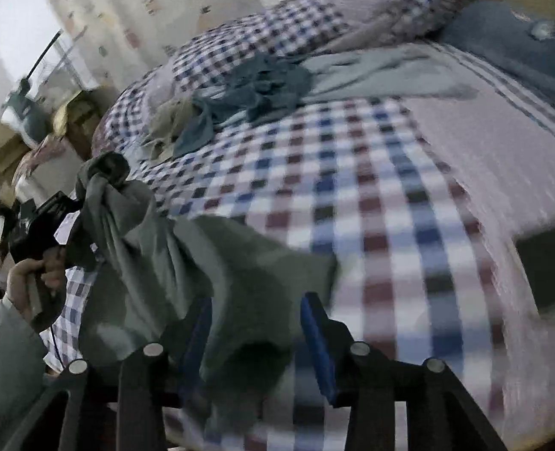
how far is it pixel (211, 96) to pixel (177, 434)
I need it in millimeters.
930 mm

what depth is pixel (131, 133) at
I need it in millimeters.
983 mm

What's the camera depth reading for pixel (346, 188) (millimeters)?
287 mm

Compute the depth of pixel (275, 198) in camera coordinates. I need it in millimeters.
312 mm

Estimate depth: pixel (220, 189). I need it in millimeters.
394 mm

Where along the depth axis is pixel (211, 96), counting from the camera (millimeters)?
826 mm

